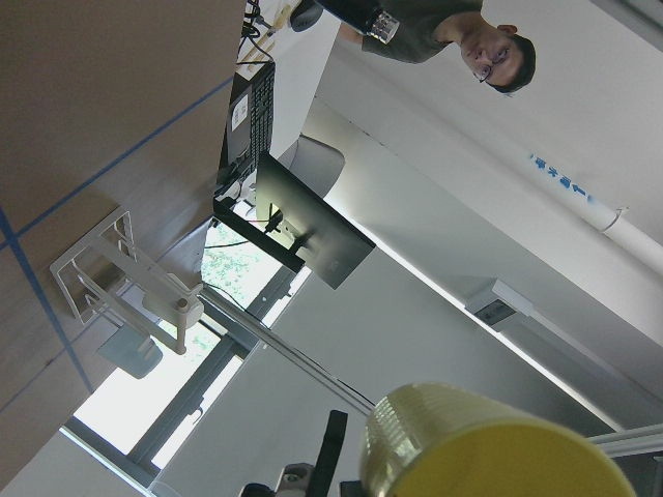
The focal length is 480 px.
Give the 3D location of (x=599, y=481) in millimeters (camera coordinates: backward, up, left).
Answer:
(-173, -84, -97)

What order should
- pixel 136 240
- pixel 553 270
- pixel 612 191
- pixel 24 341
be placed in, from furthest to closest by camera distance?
pixel 612 191 > pixel 553 270 > pixel 136 240 > pixel 24 341

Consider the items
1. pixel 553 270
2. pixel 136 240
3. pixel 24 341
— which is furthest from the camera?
pixel 553 270

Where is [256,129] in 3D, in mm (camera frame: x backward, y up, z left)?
(-1271, 321, 199)

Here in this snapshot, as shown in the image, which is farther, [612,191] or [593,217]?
[612,191]

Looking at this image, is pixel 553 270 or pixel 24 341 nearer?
pixel 24 341

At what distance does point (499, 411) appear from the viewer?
0.593ft

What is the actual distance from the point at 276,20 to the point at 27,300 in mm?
716

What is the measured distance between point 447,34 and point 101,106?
144.6 centimetres

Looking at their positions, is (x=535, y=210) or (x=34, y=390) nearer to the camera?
(x=34, y=390)

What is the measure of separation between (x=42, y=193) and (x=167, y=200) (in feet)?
1.027

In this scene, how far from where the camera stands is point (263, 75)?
110.0 cm

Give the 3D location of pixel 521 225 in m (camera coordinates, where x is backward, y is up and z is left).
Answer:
(-2.389, 0.130, -0.940)

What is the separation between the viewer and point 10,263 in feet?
1.826

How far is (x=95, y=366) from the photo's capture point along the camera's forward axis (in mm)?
1077

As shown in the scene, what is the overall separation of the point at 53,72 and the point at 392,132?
2110 millimetres

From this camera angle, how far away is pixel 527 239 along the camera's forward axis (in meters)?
2.363

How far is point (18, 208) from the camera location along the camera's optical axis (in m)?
0.506

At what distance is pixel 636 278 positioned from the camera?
96.16 inches

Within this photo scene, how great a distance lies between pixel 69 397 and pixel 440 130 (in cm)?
206.5

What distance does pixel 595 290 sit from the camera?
92.41 inches

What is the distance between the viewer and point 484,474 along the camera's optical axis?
176mm

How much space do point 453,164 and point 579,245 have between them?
2.486 ft
